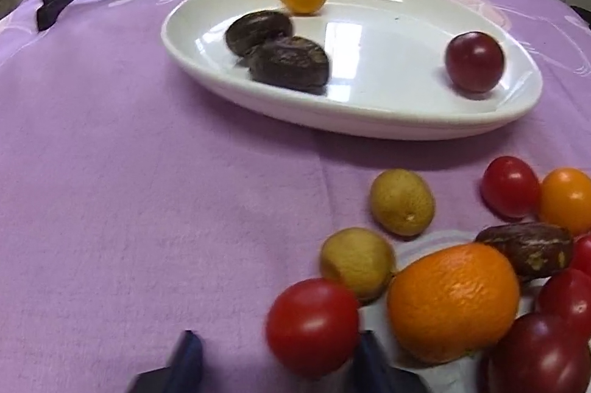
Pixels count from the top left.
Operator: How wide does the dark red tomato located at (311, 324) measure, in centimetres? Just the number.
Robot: 2.8
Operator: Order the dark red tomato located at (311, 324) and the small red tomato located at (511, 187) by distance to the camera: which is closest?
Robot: dark red tomato
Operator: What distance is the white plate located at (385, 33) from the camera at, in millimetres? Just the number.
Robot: 254
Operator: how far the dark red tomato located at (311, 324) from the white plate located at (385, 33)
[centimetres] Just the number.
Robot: 25.6
